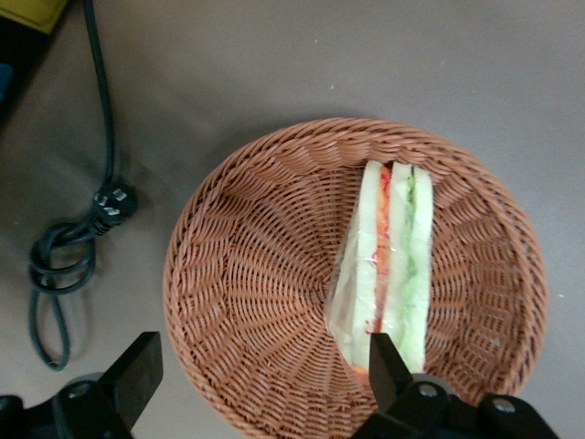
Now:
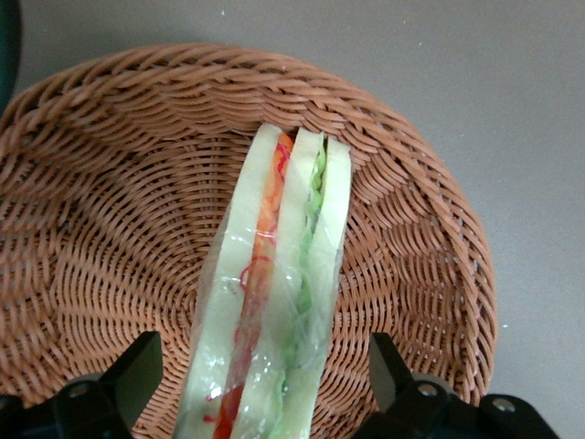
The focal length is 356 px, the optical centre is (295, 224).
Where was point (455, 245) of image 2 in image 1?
[509, 232]
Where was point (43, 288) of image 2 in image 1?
[219, 279]
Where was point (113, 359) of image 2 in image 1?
[265, 327]
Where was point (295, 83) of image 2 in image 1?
[393, 137]
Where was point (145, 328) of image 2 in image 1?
[288, 304]
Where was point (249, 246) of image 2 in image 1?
[374, 240]
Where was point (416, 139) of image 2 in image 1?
[476, 164]
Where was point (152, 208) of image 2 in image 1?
[291, 221]
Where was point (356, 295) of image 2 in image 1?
[438, 274]
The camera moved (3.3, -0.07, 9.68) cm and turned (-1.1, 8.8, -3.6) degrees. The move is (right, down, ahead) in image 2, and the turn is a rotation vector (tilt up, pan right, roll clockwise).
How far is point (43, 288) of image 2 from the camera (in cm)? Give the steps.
In image 1: (219, 279)
Lens distortion: small
With the camera's turn undone = (219, 279) rotated by (1.1, -8.8, 3.6) degrees = (156, 268)
Parallax in x = 156 − 43 = 113 px
Pixels from centre = 156 − 295 = -139 px
Depth = (focal length × move right − pixels from centre × move ahead) ÷ parallax = (356 × 3.3 − (-139) × 9.68) ÷ 113 = (1174.8 − (-1345.52)) ÷ 113 = 2520.32 ÷ 113 = 22.3 cm
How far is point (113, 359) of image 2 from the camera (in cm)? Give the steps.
In image 1: (265, 327)
Lens distortion: small
With the camera's turn undone = (265, 327) rotated by (1.1, -8.8, 3.6) degrees = (203, 318)
Parallax in x = 203 − 113 = 90 px
Pixels from centre = 203 − 295 = -92 px
Depth = (focal length × move right − pixels from centre × move ahead) ÷ parallax = (356 × 3.3 − (-92) × 9.68) ÷ 90 = (1174.8 − (-890.56)) ÷ 90 = 2065.36 ÷ 90 = 22.9 cm
